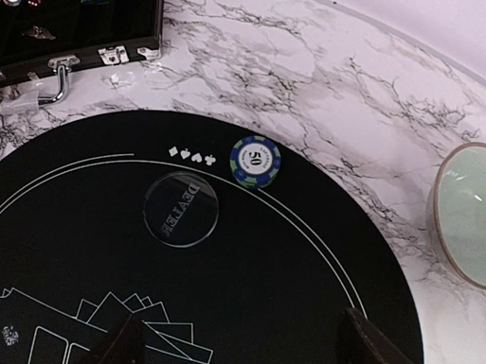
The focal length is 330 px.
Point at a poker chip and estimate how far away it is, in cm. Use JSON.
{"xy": [256, 158], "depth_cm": 25.8}
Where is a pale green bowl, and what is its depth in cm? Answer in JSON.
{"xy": [483, 224], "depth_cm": 23.3}
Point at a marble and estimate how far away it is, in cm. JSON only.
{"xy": [270, 60], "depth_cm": 32.0}
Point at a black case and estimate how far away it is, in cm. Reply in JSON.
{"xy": [117, 32], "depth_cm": 31.0}
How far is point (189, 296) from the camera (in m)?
0.233
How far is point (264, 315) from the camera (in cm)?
22.9
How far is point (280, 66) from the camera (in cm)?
31.8
